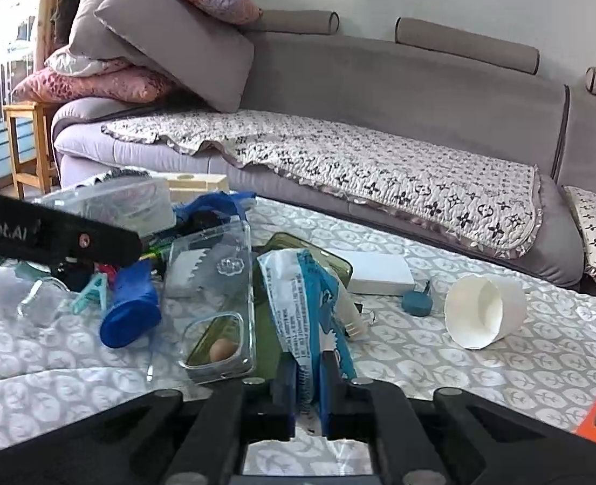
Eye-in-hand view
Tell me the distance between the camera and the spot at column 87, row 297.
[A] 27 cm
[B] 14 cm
A
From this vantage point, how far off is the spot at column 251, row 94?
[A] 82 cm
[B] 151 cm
B
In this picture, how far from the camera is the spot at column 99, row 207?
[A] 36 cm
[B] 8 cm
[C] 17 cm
C
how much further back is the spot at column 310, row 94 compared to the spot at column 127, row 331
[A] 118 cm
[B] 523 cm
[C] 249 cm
A
